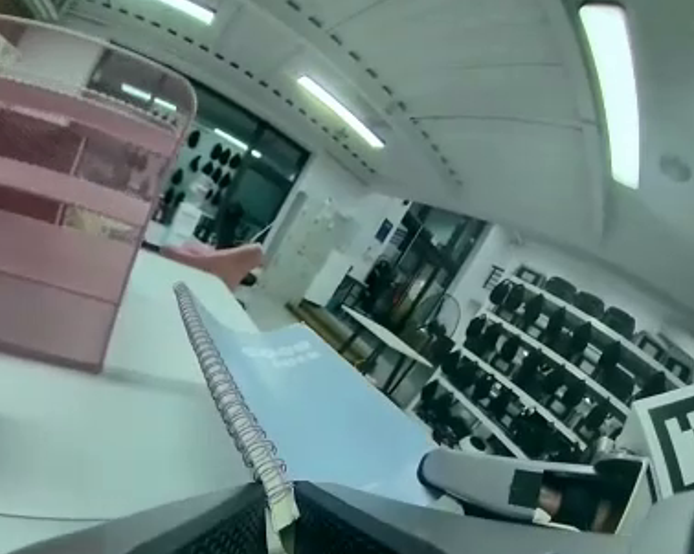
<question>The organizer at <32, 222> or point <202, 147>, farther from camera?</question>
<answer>point <202, 147></answer>
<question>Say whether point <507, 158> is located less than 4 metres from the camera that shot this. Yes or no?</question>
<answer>yes</answer>
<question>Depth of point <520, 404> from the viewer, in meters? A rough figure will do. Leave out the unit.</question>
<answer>2.20</answer>
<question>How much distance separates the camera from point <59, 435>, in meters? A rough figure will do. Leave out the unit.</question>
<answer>0.12</answer>
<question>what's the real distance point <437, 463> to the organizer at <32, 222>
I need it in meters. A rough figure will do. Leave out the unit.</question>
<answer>0.34</answer>
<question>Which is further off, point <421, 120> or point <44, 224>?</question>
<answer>point <421, 120></answer>
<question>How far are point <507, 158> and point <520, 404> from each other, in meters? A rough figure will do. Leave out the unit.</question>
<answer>2.33</answer>
